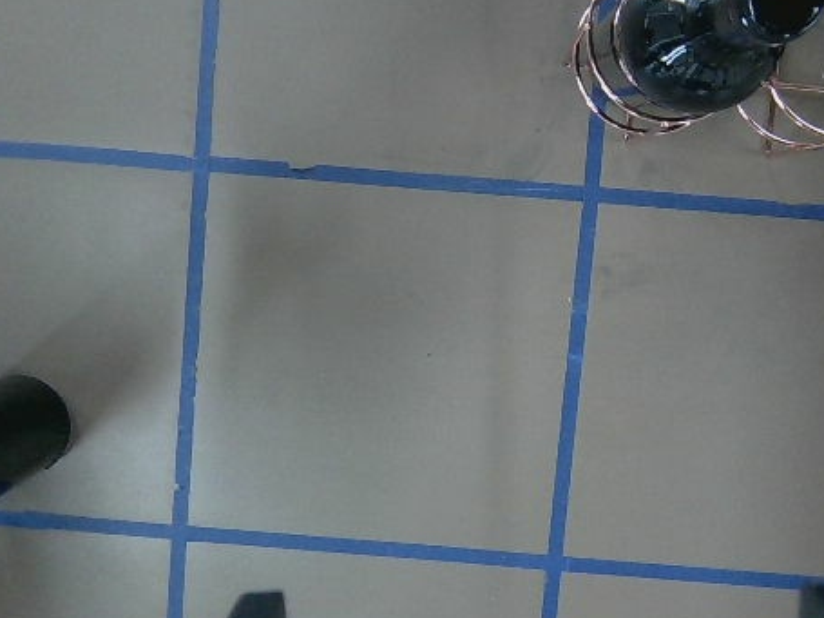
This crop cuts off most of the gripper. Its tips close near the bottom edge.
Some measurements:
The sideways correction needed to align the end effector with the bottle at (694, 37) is 7.7 centimetres right.
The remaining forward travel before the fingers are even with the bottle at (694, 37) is 19.8 centimetres.
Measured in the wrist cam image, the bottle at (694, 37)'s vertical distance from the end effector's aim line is 14.1 centimetres up.
